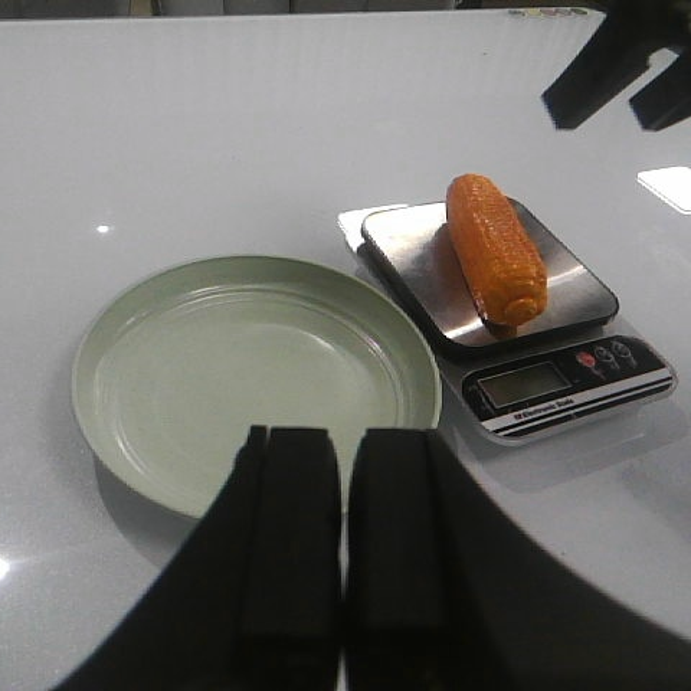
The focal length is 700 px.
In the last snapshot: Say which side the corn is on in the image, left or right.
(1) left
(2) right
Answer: 2
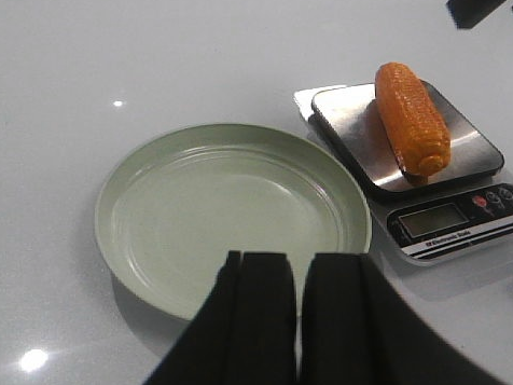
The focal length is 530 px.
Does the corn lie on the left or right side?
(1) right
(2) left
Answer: 1
